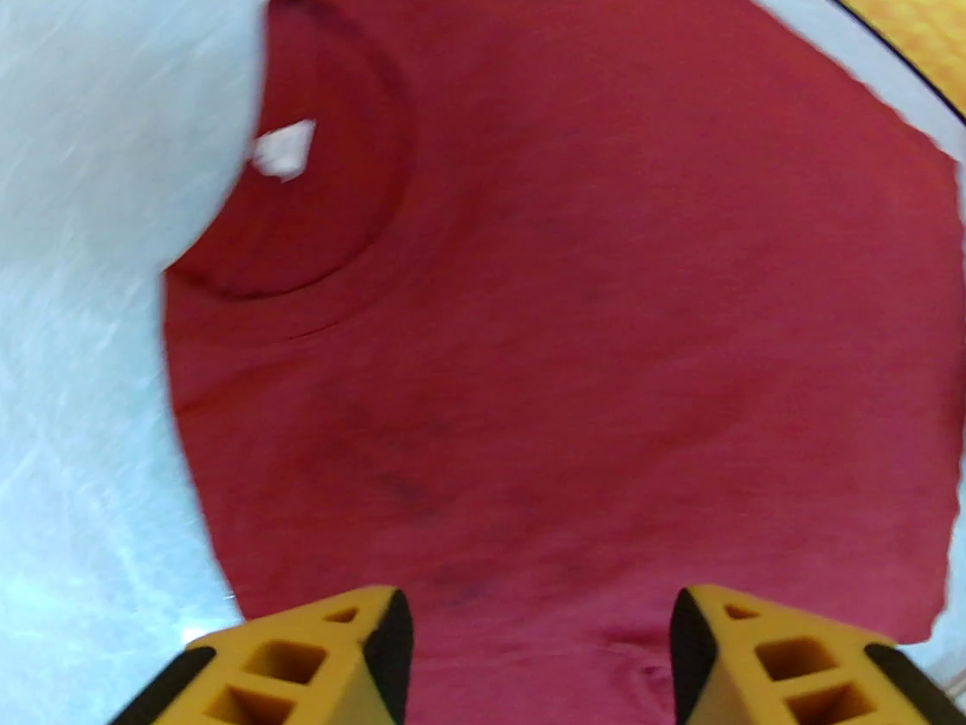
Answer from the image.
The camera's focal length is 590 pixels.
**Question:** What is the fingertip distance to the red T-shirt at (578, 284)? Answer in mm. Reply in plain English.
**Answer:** Something like 206 mm.

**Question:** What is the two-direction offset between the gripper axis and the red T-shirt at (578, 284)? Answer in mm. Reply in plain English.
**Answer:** Shift 41 mm right and 36 mm down.

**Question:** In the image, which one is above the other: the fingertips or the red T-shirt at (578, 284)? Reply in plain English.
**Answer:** In the image, the red T-shirt at (578, 284) is above the fingertips.

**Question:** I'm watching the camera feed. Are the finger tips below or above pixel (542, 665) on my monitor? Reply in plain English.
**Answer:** In the 2D image, the finger tips are above pixel (542, 665).

